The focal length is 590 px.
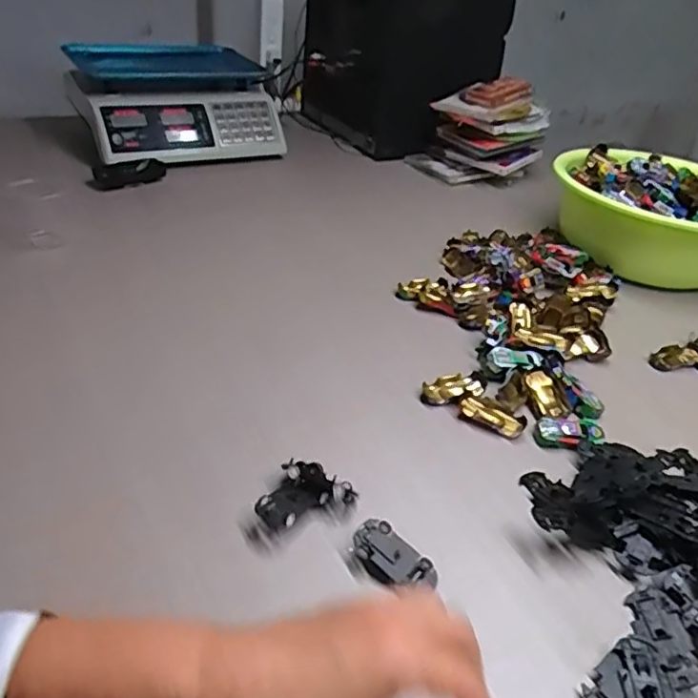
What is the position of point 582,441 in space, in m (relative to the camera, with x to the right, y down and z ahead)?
(0.212, 0.084, 0.536)

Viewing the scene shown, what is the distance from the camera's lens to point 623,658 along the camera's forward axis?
37.4cm

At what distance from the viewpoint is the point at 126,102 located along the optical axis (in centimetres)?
99.6

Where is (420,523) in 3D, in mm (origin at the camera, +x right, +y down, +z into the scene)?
(57, 141, 475)

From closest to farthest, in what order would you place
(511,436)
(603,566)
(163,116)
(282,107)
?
(603,566), (511,436), (163,116), (282,107)

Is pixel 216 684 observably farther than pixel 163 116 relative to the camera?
No

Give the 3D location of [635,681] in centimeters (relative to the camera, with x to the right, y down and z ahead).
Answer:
(17.6, 20.4, 36.1)

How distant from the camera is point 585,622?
40.1 centimetres

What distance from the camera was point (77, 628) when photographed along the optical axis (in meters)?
0.27

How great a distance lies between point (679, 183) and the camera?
2.685ft

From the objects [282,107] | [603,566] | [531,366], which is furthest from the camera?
[282,107]

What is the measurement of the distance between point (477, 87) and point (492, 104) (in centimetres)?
9.3

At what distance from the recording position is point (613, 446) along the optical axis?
53.8 cm

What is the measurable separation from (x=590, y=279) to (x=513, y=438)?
33.3cm

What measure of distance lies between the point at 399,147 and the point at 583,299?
581 millimetres

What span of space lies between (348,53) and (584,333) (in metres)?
0.77

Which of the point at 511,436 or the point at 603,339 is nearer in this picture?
the point at 511,436

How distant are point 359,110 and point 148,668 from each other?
1.09 m

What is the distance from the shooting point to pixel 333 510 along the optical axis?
0.46 m

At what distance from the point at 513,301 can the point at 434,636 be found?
18.90 inches

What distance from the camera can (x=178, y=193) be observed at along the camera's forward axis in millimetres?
1008

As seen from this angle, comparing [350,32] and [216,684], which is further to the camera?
[350,32]

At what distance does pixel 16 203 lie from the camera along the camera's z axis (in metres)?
0.80
